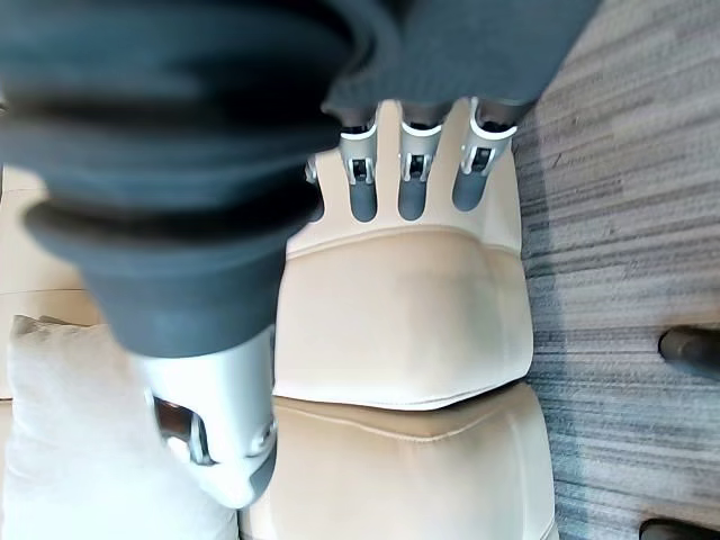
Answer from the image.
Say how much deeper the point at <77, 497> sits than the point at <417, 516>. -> ~12.4 cm
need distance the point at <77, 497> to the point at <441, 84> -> ~63.9 cm
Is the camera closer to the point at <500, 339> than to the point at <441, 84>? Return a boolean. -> False
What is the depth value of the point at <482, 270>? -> ~44.2 cm
